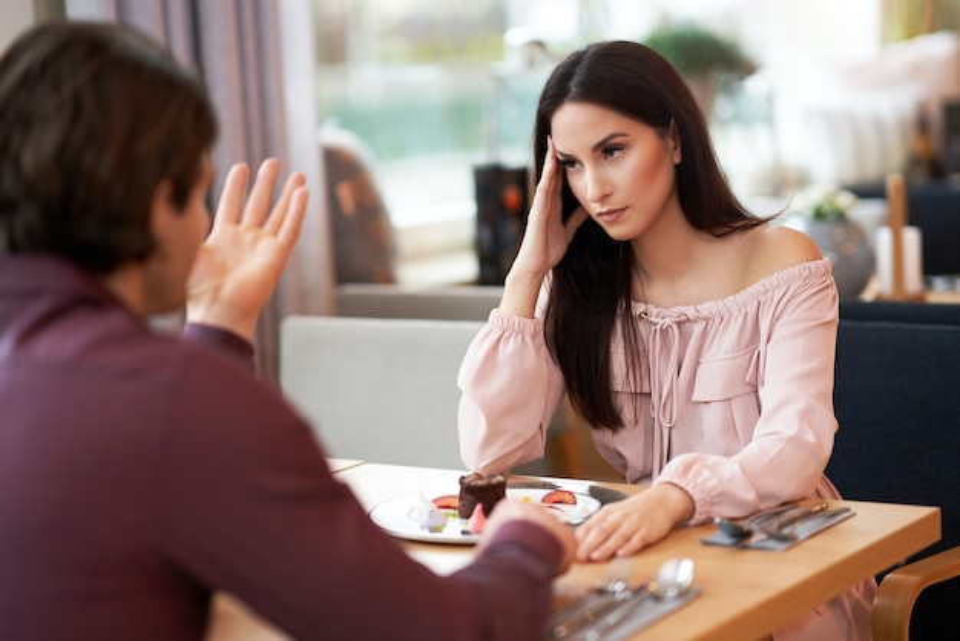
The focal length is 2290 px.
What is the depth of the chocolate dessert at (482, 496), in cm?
260.9
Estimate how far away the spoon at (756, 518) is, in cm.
256.3
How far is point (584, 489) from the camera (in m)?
2.72
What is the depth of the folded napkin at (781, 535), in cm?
249.6
